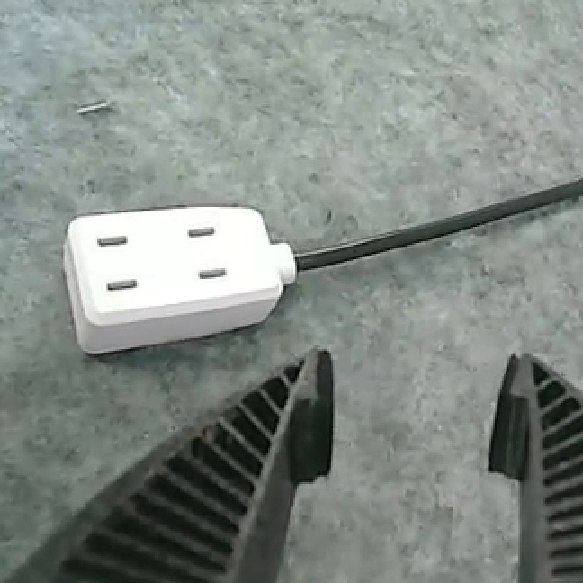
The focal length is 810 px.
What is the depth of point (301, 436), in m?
0.116
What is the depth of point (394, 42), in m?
0.300
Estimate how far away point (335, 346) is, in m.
0.228
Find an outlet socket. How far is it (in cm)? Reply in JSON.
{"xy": [166, 276], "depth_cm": 19.9}
